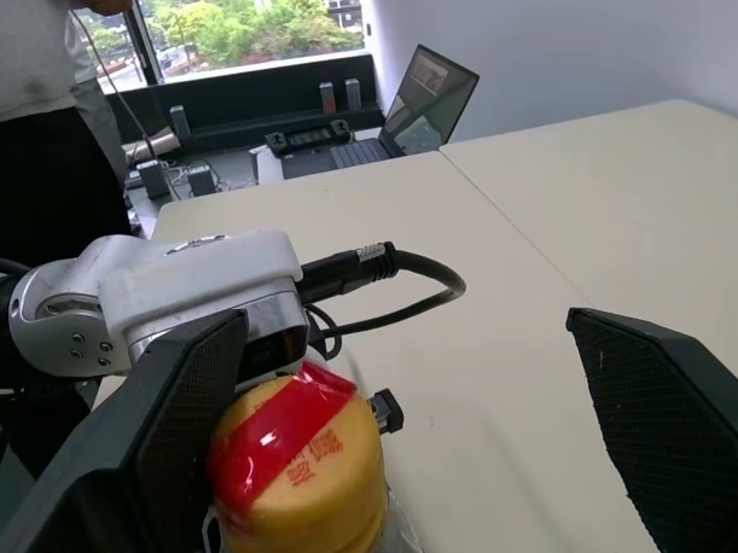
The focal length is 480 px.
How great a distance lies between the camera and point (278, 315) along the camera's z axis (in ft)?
0.352

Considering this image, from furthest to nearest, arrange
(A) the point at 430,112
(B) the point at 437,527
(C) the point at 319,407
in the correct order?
(A) the point at 430,112, (B) the point at 437,527, (C) the point at 319,407

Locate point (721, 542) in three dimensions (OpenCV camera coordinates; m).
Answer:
(0.046, 0.035, 0.062)

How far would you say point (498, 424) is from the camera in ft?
1.016

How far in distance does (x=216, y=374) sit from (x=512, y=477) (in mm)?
248

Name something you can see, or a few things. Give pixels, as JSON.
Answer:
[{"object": "red band", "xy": [268, 438]}]

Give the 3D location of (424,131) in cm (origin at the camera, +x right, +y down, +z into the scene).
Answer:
(11.8, -31.2, 101.6)

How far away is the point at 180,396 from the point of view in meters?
0.067

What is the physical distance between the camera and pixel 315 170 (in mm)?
1011

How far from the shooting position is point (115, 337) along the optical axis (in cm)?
10.2

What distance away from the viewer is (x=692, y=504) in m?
0.067

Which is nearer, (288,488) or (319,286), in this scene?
(288,488)

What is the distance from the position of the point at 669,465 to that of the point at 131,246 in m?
0.222

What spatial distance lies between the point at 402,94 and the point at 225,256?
3.586 ft

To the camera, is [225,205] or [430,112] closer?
[225,205]

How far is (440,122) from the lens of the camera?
972mm

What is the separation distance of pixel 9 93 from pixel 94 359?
590 millimetres

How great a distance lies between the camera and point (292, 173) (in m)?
1.012
